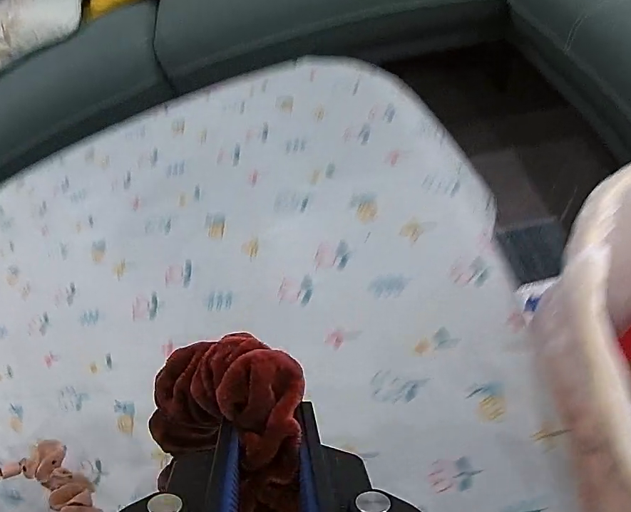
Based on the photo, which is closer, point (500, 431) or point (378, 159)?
point (500, 431)

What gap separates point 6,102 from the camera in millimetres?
694

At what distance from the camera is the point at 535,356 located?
0.653 ft

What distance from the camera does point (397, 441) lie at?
0.19 metres

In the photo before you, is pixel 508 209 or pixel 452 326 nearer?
pixel 452 326

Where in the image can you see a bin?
(617,232)

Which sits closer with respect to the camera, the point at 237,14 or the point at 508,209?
the point at 237,14

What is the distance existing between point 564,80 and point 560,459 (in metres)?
0.73

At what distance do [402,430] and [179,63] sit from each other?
72.8 centimetres

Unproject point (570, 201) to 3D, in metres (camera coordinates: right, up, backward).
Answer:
(0.508, 0.121, -0.775)

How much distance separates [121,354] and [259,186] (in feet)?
0.47

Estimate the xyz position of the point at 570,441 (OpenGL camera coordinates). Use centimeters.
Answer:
(12.4, -8.2, -17.1)

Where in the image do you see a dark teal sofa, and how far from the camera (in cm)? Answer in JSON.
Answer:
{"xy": [324, 11], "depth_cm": 69.3}

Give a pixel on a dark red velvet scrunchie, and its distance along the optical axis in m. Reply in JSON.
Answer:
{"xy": [228, 389], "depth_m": 0.101}

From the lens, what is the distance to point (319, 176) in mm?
295

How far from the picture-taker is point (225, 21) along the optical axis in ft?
2.25

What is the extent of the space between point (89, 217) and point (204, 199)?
4.18 inches

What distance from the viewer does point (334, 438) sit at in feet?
0.64

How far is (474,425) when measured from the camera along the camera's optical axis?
18.6cm

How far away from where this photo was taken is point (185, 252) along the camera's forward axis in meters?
0.28
